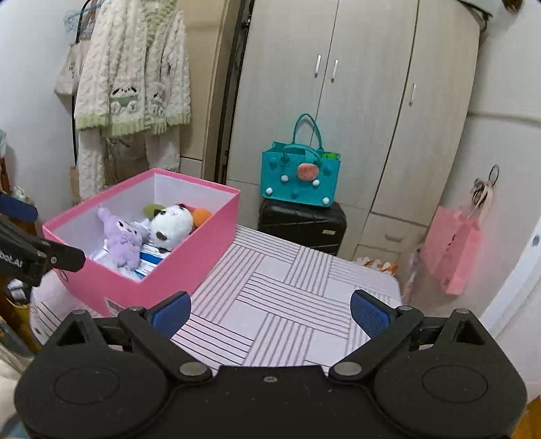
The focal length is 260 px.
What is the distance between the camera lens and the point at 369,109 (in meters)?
1.00

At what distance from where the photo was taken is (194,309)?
351 mm

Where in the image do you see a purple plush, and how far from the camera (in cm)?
(123, 239), 36.1 cm

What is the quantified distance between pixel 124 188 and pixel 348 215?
1.03 m

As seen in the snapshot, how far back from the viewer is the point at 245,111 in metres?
1.08

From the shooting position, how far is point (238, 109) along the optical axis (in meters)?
1.07

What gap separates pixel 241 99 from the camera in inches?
41.49

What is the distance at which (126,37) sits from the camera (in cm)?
69.5

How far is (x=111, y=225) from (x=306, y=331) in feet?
1.13

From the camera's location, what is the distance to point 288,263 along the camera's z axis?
492mm

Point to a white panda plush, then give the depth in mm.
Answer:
(171, 225), 396 mm

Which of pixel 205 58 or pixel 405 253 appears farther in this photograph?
pixel 405 253

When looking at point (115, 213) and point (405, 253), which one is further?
point (405, 253)

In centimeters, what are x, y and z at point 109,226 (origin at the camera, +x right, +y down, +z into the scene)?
(-25.7, 0.8, 36.2)

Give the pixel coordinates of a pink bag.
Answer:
[451, 253]

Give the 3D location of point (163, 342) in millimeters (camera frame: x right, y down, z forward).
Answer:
(-30, 34, 63)

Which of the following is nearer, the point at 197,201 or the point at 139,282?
the point at 139,282

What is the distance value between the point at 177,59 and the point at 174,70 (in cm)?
5.4

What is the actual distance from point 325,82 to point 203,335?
1.04m

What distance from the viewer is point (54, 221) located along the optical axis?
28.3 centimetres

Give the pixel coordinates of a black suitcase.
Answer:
(302,223)

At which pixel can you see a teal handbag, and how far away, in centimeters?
(301,178), 97.5 centimeters

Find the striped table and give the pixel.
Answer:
(285, 300)
